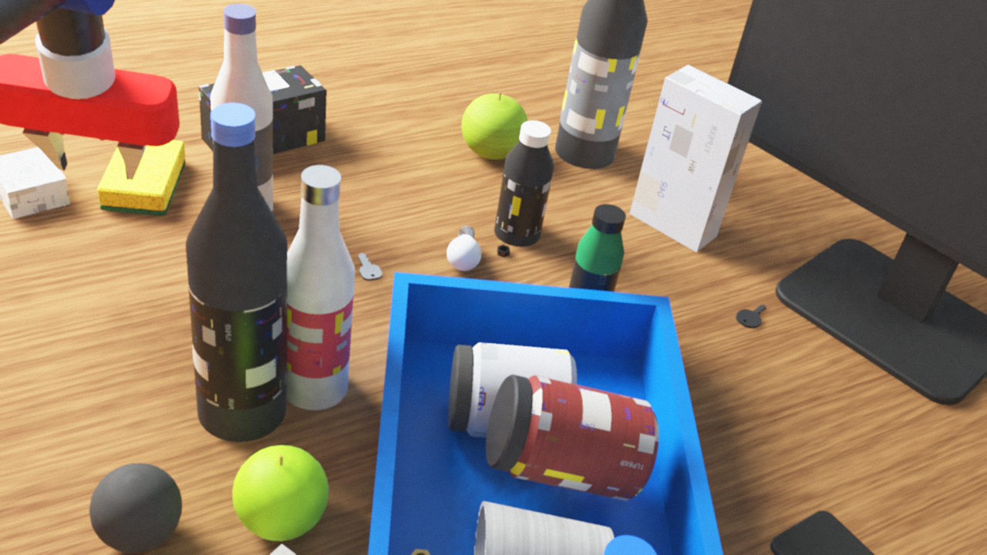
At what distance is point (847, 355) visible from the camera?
109.5 cm

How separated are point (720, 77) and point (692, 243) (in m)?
0.43

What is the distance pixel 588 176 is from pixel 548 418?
0.53m

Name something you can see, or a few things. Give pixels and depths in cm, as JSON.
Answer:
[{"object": "key", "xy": [750, 317], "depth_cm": 111.7}, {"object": "bottle", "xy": [525, 187], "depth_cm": 111.3}]

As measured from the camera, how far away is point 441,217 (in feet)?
3.89

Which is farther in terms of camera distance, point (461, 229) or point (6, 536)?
point (461, 229)

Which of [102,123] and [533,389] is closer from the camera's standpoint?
[533,389]

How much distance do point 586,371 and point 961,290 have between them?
484mm

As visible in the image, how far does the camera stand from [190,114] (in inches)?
50.33

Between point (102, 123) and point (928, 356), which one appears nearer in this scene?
point (102, 123)

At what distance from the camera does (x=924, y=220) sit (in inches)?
42.34

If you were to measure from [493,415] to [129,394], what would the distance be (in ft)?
1.06

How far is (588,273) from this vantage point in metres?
1.01

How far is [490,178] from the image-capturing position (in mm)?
1256

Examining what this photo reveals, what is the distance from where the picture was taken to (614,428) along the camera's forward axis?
82.5 centimetres

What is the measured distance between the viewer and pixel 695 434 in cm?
87.8

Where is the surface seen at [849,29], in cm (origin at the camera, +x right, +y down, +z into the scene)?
(35.2, -24.5, 105.5)

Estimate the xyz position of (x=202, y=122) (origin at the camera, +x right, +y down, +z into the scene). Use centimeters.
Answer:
(-33.4, -17.7, 122.2)
